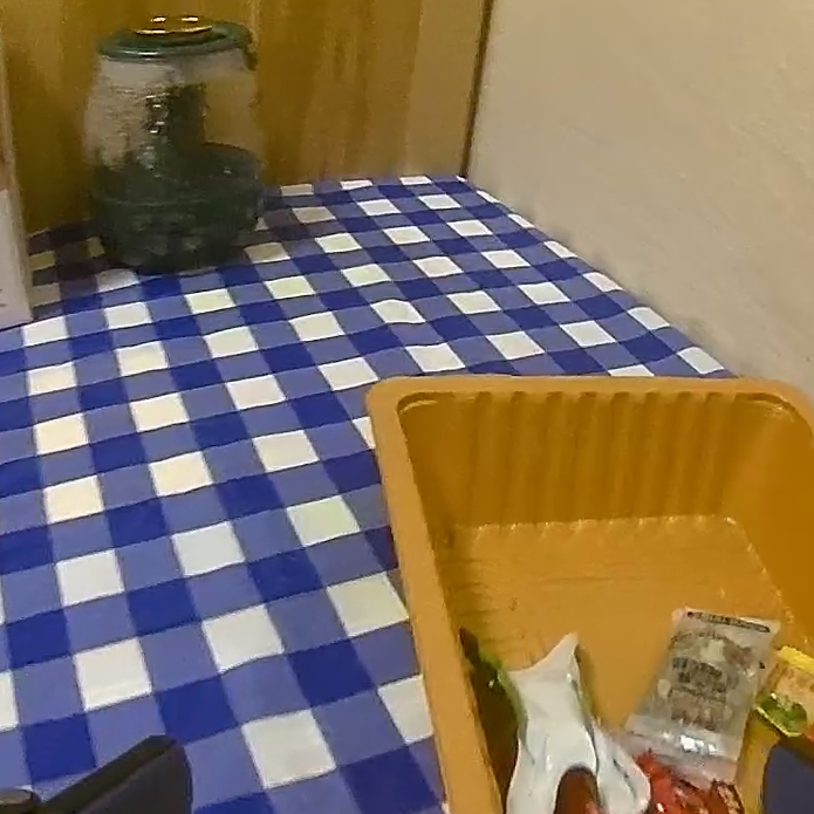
To reach the yellow candy, which way would the white-green packet at (556, 736) need to slide across the image, right or left? right
If the white-green packet at (556, 736) stays put, which way does the grey packet at (699, 689) go to reach it, right or left? left
Is the 7.9 cm finger gap too small to fit the grey packet at (699, 689)? Answer yes or no. no
